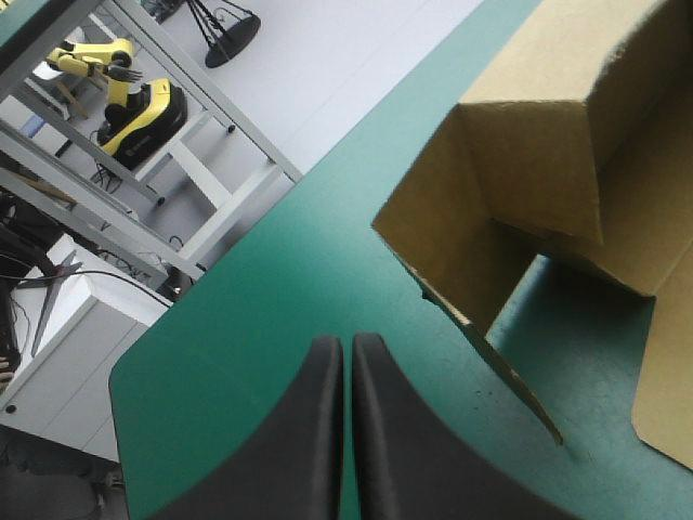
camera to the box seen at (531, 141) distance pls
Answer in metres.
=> 0.337 metres.
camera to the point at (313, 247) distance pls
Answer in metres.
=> 0.641 metres.
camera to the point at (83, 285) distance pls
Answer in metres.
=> 1.478 metres.
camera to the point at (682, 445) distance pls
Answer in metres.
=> 0.330 metres.
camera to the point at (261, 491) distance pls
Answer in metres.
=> 0.063 metres.
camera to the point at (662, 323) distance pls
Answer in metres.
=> 0.376 metres.
